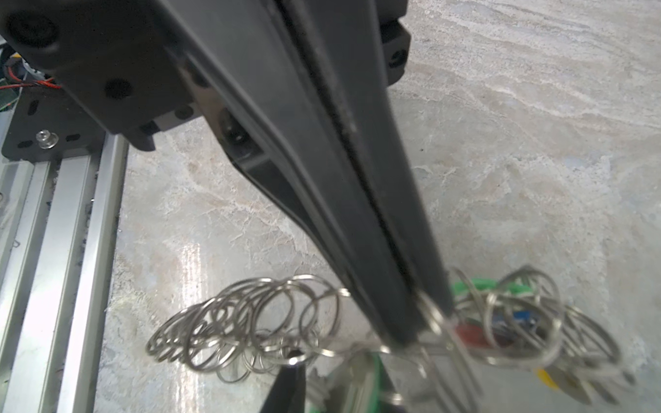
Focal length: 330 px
> Give an estimate of the distance between the surface at [199, 406] and the surface at [138, 121]. Report lengths in meters. Digits only.
0.161
> Work out how far the surface at [138, 121] is from the camera's viewpoint. Report lengths in meters. Digits only.
0.093
> distance camera the surface at [570, 283]
Report lengths in meters. Digits only.
0.217
> the depth at the surface at [232, 229] in meters? Digits only.
0.232
> How far back from the lens is the surface at [234, 369] in meters? Digits only.
0.198
